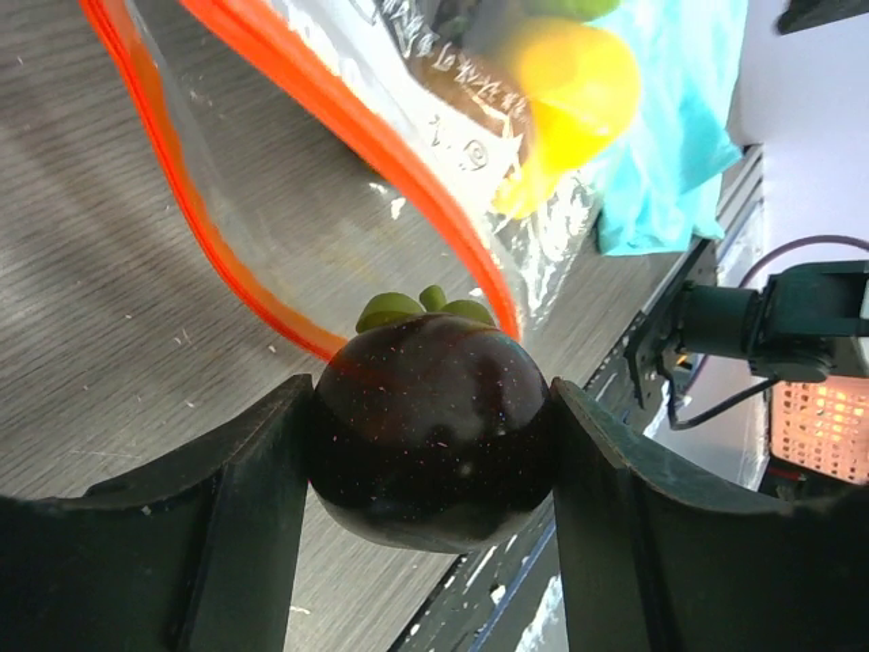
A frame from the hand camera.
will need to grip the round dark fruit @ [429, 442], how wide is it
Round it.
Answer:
2 inches
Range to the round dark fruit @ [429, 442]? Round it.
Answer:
4 inches
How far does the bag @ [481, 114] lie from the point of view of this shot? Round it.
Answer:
7 inches
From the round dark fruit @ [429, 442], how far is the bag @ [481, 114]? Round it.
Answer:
5 inches
